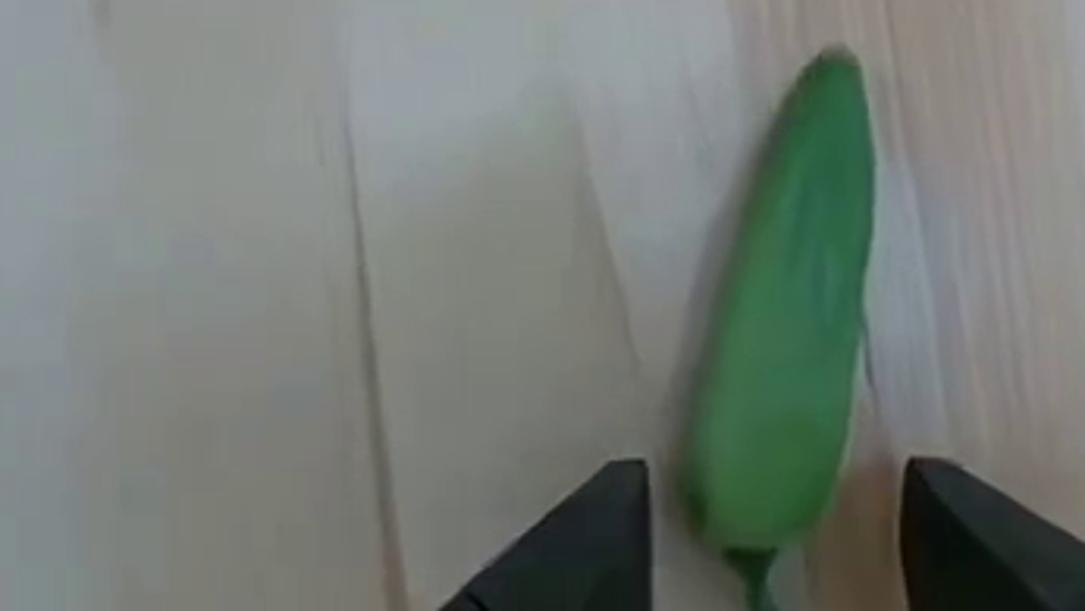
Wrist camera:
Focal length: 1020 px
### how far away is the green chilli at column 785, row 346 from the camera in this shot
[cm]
About 10.6 centimeters.

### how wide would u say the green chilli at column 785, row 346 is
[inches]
About 0.7 inches.

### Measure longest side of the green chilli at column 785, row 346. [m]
About 0.058 meters.

